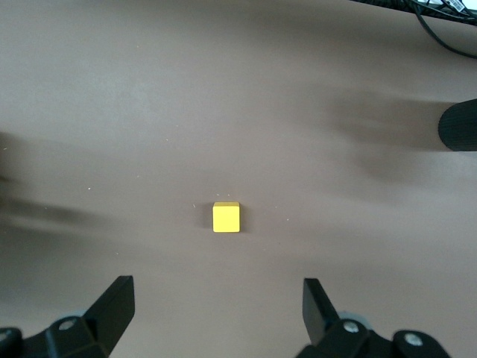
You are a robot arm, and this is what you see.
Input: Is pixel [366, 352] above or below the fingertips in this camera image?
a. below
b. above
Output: a
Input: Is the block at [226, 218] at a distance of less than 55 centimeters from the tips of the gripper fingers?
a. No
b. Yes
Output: b
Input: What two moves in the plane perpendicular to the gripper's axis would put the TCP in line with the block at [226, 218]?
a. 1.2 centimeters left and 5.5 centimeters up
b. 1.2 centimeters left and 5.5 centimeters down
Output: b
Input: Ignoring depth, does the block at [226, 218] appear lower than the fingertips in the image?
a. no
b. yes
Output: a
